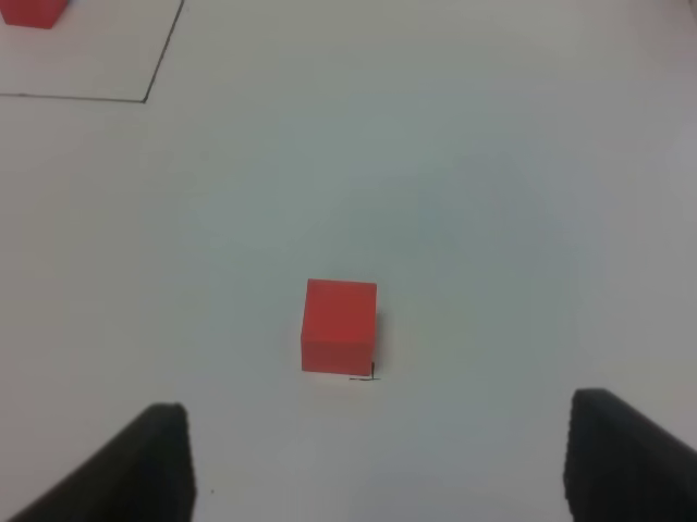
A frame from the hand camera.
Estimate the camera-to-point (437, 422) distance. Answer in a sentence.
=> It's about 37.3 centimetres away.
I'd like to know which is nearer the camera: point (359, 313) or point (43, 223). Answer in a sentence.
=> Point (359, 313) is closest.
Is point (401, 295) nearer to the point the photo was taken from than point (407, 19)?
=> yes
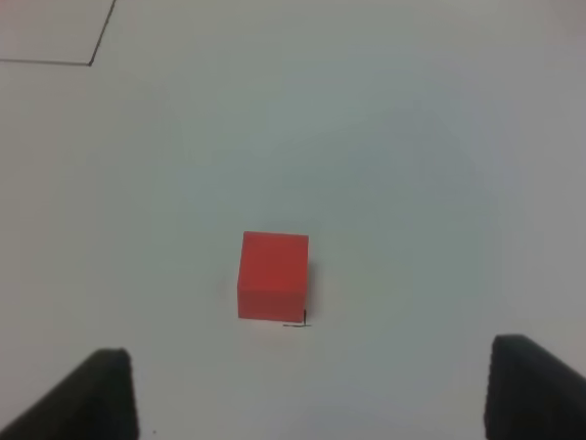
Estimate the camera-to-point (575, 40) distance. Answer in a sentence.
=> It's about 57.8 centimetres away.
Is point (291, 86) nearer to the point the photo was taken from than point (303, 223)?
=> no
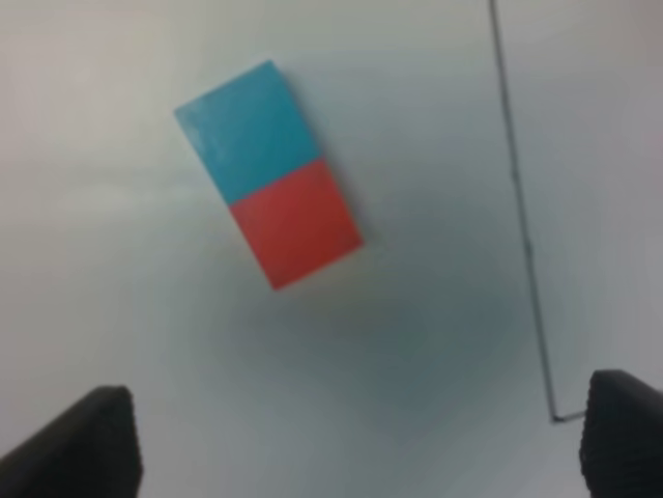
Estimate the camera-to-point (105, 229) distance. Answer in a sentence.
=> It's about 27.5 centimetres away.
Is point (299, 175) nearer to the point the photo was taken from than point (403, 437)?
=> yes
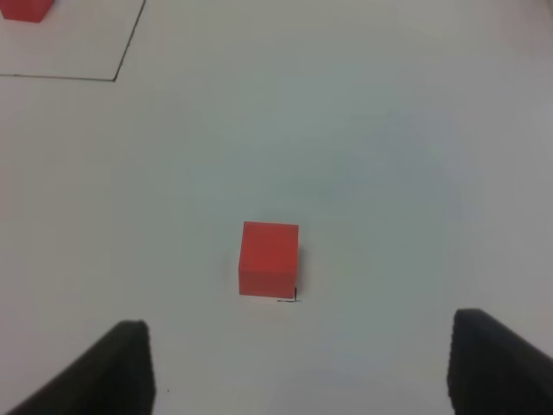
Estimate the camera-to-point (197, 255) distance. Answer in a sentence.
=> It's about 40.6 centimetres away.
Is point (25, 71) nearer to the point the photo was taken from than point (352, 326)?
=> no
